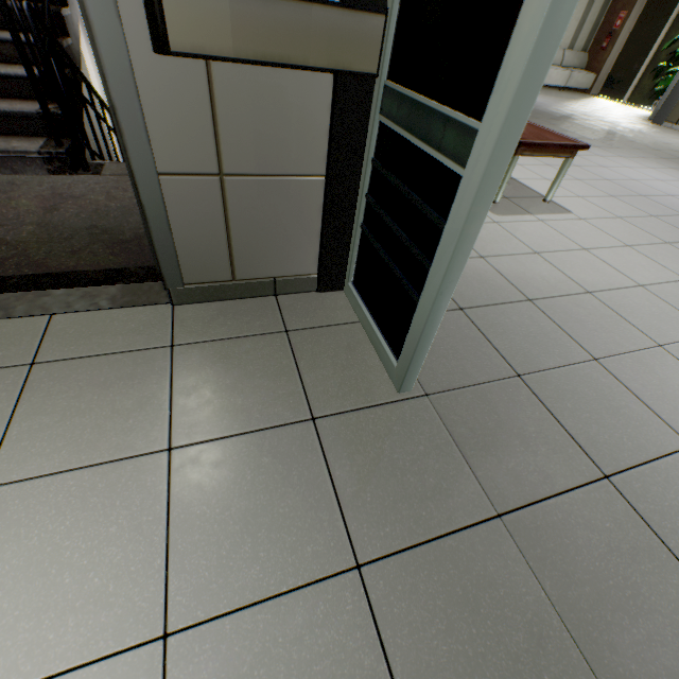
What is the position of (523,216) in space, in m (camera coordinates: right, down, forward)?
(1.65, -1.10, 3.05)

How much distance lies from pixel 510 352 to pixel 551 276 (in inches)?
38.8

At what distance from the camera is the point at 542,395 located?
1524 mm

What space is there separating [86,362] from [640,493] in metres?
2.16

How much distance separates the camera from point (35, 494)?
100 centimetres

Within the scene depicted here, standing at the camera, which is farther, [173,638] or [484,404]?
[484,404]

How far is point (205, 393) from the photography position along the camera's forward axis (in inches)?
52.1

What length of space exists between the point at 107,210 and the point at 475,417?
8.39 ft

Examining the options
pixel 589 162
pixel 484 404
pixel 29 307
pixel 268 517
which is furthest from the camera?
pixel 589 162

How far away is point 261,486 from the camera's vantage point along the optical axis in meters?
1.10

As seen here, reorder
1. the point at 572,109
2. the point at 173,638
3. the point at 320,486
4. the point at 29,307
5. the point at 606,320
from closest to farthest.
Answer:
the point at 173,638
the point at 320,486
the point at 29,307
the point at 606,320
the point at 572,109

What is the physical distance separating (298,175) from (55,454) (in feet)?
4.41

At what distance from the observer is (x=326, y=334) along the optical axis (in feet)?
5.39

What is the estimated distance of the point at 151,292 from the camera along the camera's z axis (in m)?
1.72

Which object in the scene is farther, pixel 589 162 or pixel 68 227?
pixel 589 162

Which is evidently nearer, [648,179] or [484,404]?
[484,404]

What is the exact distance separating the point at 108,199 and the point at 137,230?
516 millimetres

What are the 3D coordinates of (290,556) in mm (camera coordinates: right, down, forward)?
(-140, 617, 966)

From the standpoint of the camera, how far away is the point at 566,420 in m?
1.44

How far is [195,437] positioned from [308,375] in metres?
0.49

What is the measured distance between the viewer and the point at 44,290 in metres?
1.63

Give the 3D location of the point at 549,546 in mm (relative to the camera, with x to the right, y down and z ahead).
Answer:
(658, 651, 1065)

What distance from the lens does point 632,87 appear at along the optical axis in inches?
450
